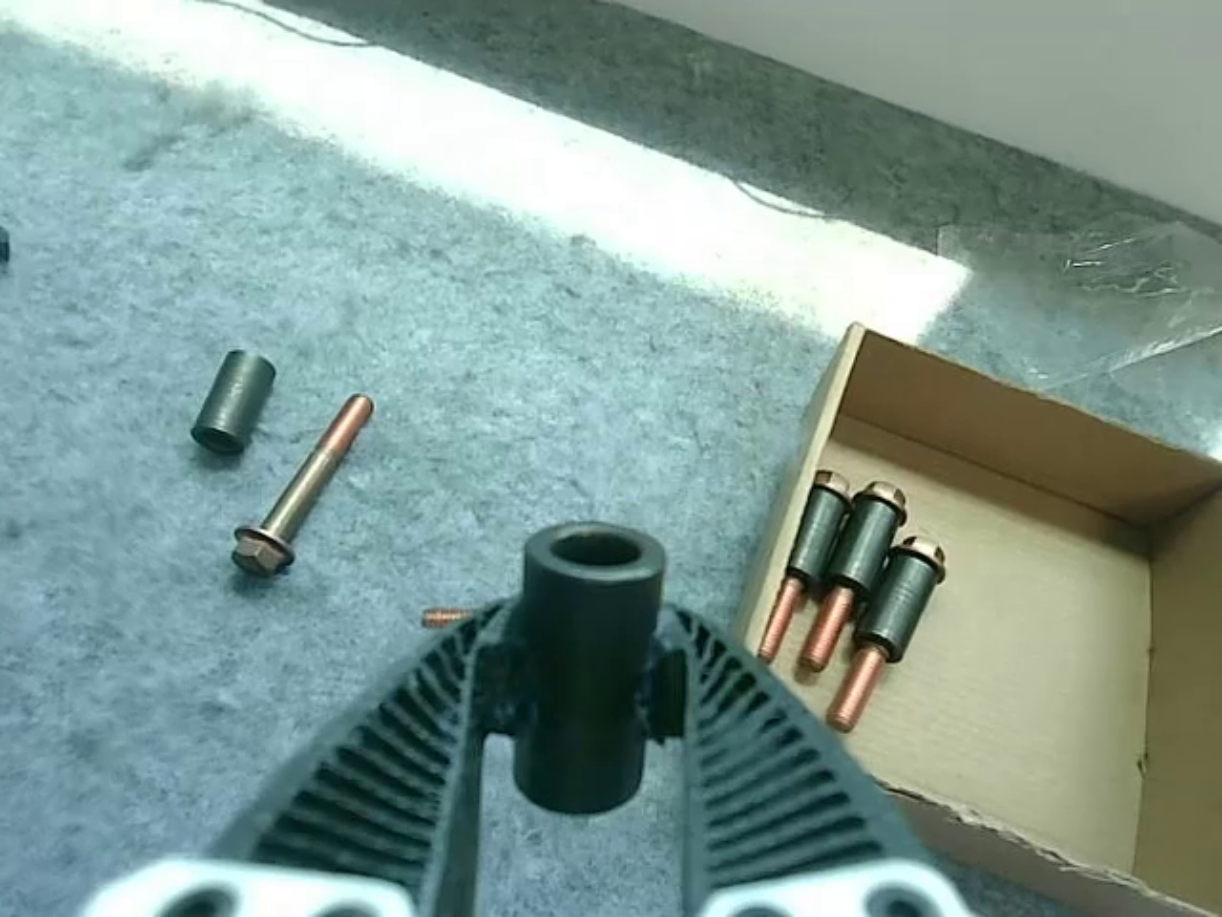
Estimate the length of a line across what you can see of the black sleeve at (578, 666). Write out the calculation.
Real size ≈ 4.0 cm
Opposite edges: (562, 813), (594, 522)
Apparent size = √((594 - 562)² + (813 - 522)²) = 293 px
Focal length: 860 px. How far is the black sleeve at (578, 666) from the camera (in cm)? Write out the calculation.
Distance from the camera = focal length × real size / apparent size = 860 × 4.0 / 293 = 11.7 cm
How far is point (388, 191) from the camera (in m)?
0.38
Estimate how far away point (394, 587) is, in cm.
29.0
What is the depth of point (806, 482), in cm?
27.2
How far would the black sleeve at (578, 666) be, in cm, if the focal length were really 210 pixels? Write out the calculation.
Distance from the camera = focal length × real size / apparent size = 210 × 4.0 / 293 = 2.9 cm
